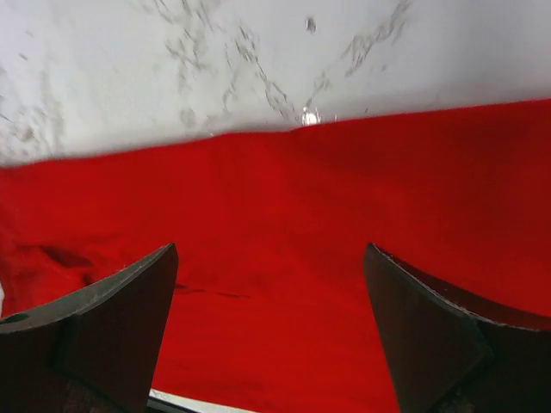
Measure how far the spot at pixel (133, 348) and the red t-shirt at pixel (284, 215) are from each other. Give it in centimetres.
12.2 centimeters
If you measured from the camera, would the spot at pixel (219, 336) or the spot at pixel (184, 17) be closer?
The spot at pixel (184, 17)
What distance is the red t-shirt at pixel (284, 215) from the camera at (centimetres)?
20.8 centimeters
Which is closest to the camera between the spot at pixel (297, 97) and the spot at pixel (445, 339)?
The spot at pixel (445, 339)
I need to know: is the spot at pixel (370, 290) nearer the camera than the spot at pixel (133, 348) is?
No
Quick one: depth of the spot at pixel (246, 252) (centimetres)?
23.1 centimeters
